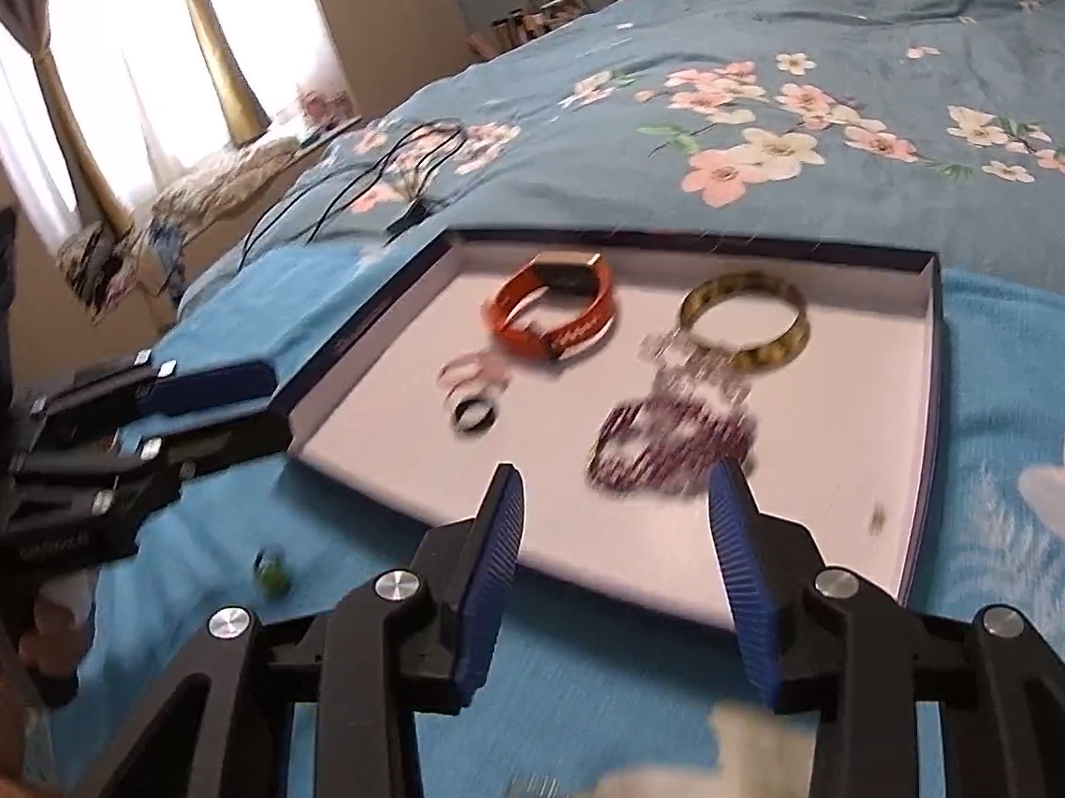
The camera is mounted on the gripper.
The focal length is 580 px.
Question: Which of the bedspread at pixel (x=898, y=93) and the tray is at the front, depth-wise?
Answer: the tray

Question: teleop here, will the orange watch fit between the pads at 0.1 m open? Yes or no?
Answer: yes

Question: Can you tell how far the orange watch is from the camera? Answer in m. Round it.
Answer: 0.31 m

